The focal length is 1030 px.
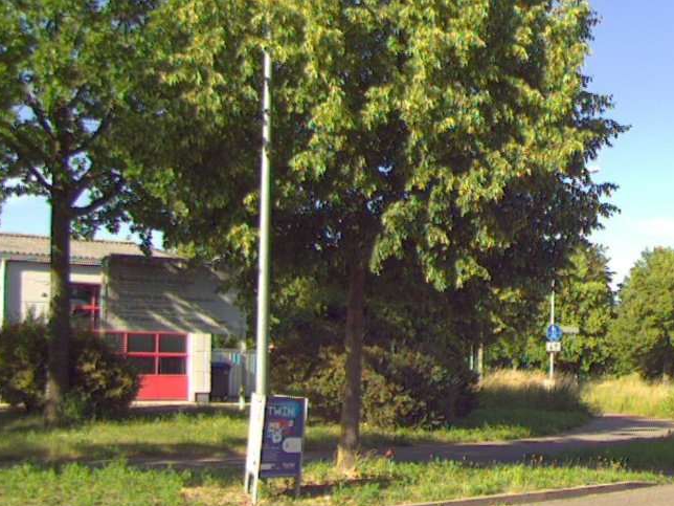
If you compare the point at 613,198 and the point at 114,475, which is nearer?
the point at 114,475

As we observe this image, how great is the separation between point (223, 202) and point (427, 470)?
4263 millimetres

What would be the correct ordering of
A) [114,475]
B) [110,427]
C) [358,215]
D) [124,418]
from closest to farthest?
1. [114,475]
2. [358,215]
3. [110,427]
4. [124,418]

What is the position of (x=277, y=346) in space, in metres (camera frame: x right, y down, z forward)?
(-1.26, 1.97, 22.80)

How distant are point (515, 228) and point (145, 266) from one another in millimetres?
11586

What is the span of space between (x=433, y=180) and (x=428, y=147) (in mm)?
479

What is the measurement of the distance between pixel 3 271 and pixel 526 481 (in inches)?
830

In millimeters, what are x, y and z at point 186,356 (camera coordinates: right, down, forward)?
(-4641, 3170, 32956)

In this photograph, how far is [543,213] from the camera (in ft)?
43.8

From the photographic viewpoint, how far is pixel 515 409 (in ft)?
89.0

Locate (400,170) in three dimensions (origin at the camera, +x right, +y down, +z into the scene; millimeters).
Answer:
(791, -962, 12677)

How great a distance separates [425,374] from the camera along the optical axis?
72.9ft

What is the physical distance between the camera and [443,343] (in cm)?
2423

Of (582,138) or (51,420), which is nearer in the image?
(582,138)

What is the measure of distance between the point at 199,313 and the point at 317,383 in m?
3.51

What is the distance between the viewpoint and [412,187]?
12.7m

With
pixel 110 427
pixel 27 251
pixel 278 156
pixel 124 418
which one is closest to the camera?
pixel 278 156

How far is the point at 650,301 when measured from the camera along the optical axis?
7613 cm

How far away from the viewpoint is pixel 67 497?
10341 millimetres

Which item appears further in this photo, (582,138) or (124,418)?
(124,418)

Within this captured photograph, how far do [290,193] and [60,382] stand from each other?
9010mm

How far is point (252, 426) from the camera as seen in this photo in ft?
37.8

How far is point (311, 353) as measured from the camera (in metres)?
22.5
